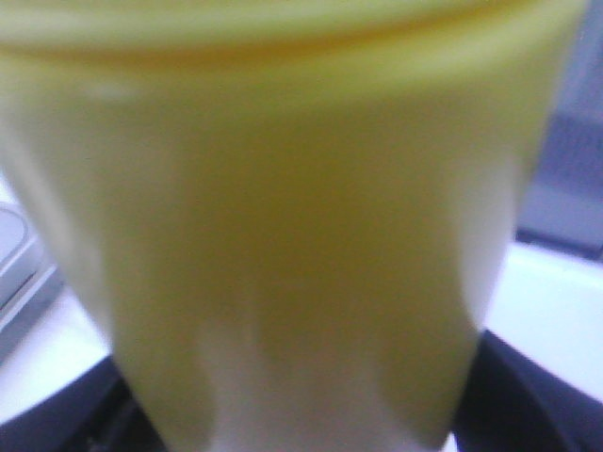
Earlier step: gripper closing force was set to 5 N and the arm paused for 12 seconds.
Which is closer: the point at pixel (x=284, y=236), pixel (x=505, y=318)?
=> The point at pixel (x=284, y=236)
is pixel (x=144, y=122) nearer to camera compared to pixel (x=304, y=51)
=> Yes
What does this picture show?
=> A blurry close-up of a yellow, cup-like object that narrows toward the bottom, with dark shapes at the lower edges and a pale surface behind it.
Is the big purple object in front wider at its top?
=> It's yellow, not purple, and yes, it's wider at the top.
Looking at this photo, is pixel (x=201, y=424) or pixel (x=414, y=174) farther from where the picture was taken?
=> Pixel (x=414, y=174)
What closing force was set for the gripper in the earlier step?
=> 5 N
